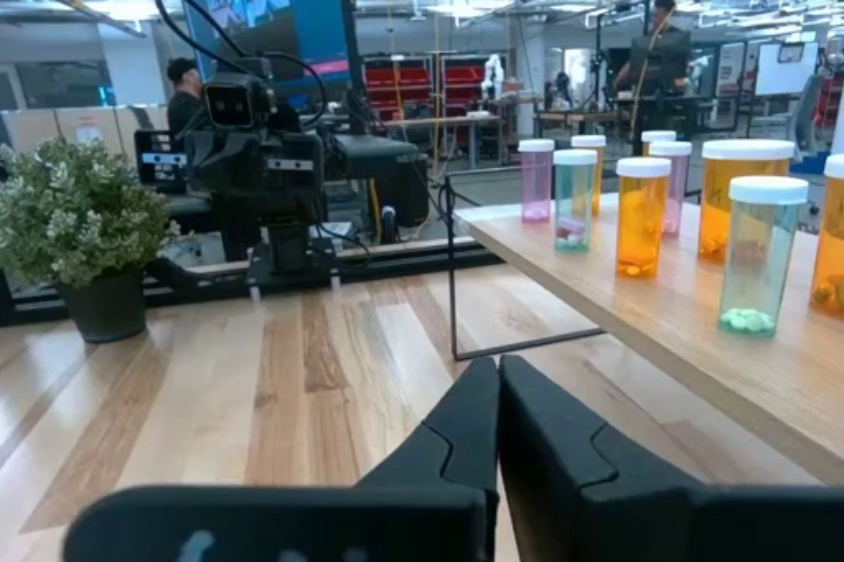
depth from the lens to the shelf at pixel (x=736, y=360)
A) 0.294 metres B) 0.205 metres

B)

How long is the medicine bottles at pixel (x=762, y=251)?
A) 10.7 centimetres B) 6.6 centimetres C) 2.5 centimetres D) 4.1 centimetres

B)

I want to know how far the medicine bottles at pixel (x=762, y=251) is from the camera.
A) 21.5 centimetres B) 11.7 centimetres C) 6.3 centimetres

A)

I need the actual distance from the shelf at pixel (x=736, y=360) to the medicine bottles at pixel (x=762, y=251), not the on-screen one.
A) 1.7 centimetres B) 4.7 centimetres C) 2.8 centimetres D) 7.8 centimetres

B)

